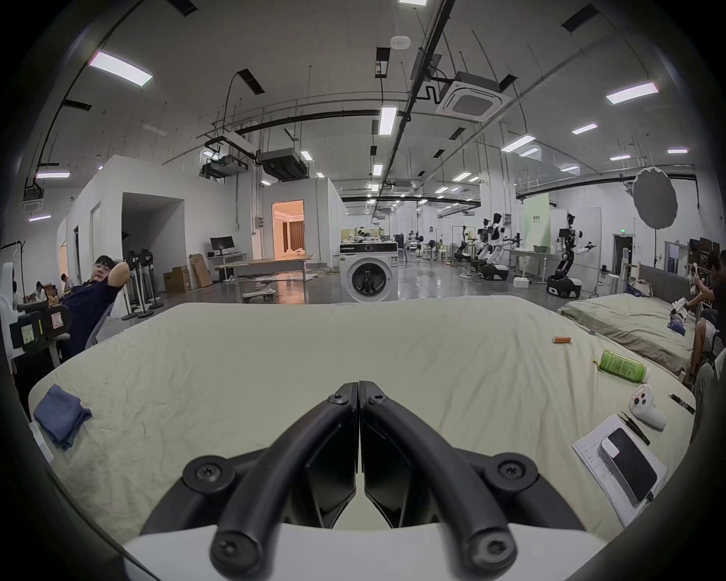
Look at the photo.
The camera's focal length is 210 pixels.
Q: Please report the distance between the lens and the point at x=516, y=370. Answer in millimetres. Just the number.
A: 402
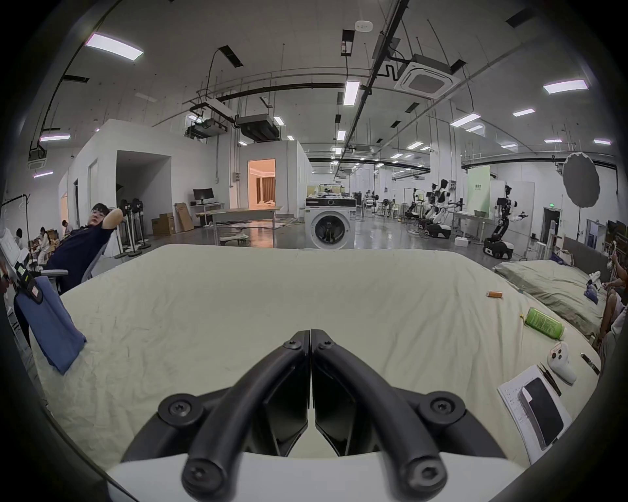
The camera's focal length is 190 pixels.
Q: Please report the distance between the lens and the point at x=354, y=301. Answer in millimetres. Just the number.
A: 501
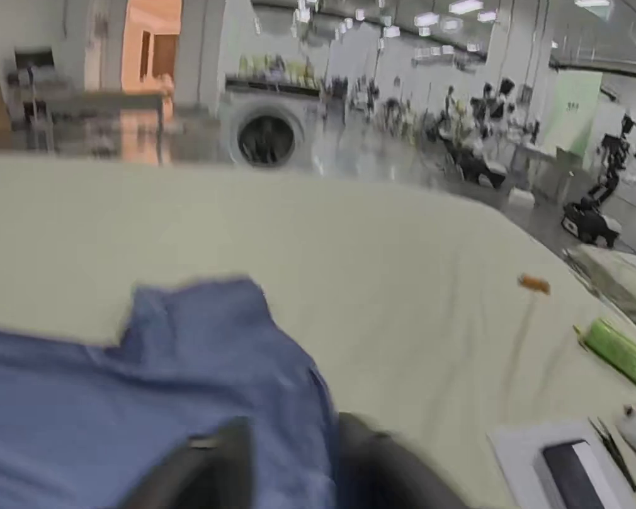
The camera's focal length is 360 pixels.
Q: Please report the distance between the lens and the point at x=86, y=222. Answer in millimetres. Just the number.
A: 576
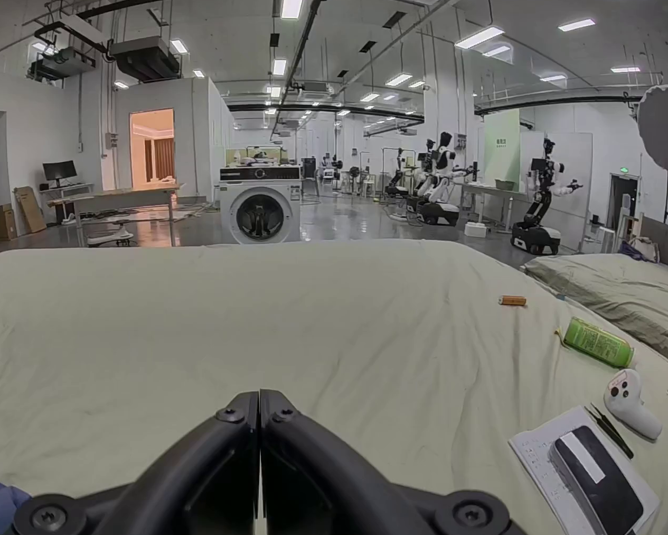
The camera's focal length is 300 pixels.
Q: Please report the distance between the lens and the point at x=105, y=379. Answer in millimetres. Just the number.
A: 307
